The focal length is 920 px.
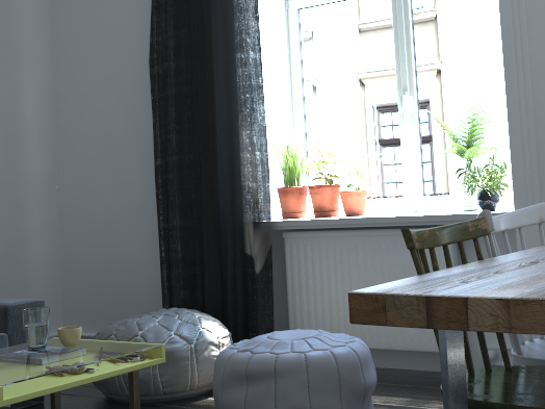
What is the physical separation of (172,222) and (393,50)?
156cm

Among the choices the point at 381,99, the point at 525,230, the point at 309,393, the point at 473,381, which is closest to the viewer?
the point at 473,381

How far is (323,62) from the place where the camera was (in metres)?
5.32

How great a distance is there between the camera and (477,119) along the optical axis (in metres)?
4.76

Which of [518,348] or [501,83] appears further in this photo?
[501,83]

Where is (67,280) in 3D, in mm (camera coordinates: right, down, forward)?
(-1301, 473, 5994)

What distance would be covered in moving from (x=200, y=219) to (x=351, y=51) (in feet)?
4.20

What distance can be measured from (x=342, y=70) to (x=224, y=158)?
0.89 metres

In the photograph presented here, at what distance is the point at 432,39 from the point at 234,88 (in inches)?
43.7

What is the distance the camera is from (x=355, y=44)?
17.0ft

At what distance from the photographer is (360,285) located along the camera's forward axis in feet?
15.4

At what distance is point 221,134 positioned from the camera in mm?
4982

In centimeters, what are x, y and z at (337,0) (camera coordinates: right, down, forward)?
(38, -119, 524)

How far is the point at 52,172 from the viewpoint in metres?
5.99

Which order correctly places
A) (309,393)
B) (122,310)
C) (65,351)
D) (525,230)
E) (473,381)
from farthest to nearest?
(65,351) → (122,310) → (525,230) → (309,393) → (473,381)

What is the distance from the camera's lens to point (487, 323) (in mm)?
1674

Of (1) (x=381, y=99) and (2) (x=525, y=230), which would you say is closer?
(2) (x=525, y=230)

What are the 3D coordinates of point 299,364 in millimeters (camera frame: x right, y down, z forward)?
(95, 553, 3263)

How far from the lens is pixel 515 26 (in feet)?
13.4

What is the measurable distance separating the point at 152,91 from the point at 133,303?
4.24 ft

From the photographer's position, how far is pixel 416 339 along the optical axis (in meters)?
4.52

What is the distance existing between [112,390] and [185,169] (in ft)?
4.41

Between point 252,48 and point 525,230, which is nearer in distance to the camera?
point 525,230
